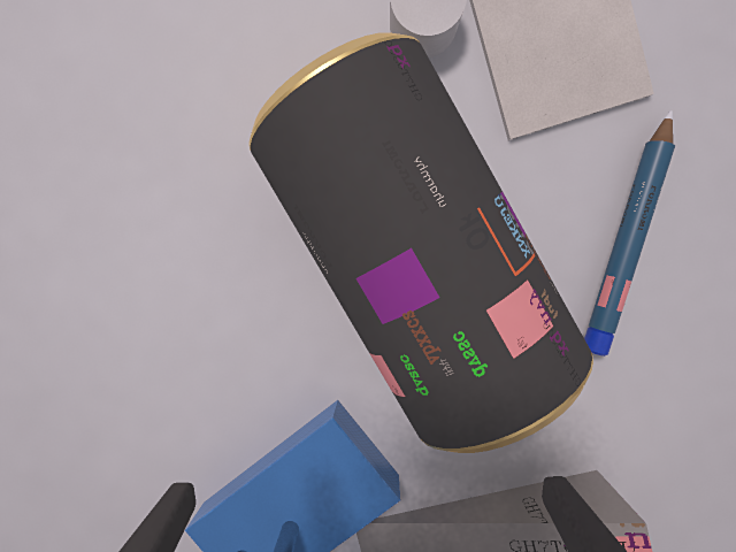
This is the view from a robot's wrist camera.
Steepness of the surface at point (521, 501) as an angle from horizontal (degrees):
90 deg
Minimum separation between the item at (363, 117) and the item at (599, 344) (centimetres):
2.1cm
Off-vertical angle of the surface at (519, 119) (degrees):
90 deg
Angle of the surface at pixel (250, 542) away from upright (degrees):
90 deg
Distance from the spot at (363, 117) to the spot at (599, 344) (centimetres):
13.1cm
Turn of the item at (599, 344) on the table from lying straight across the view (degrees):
75 deg
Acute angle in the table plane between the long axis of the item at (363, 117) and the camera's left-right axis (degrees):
60 deg
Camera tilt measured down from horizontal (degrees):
85 deg
